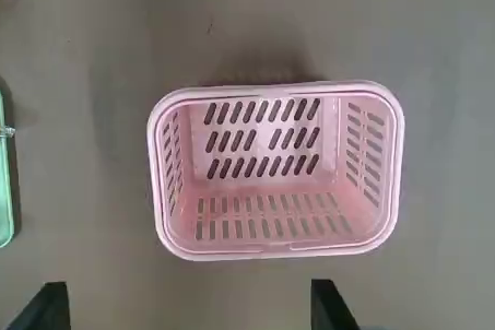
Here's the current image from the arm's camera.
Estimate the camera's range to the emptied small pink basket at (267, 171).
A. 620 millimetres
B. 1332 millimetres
A.
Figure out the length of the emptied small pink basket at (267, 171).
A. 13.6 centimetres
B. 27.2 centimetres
B.
